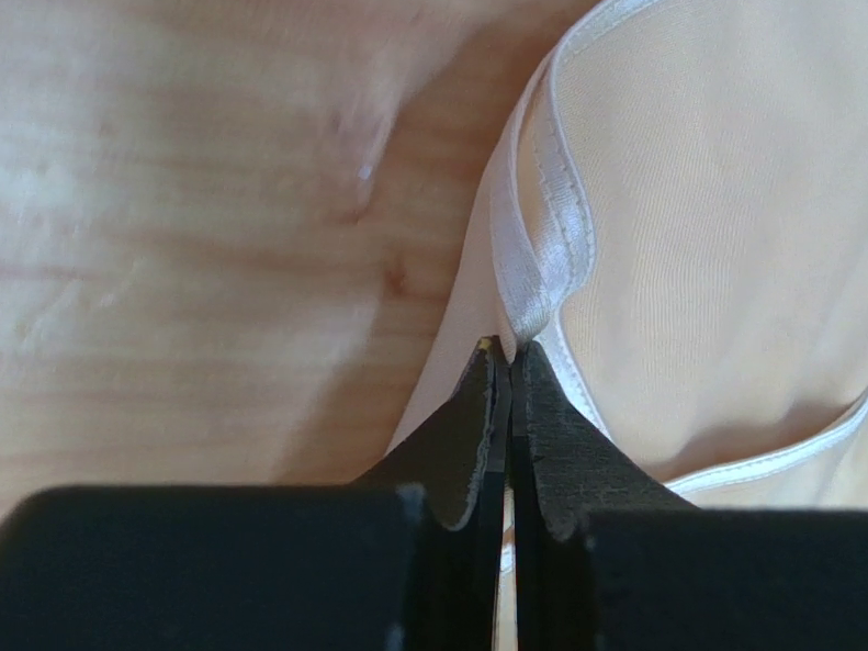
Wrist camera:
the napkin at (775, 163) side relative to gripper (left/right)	right
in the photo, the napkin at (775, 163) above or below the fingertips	above
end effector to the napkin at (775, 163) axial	0.070 m
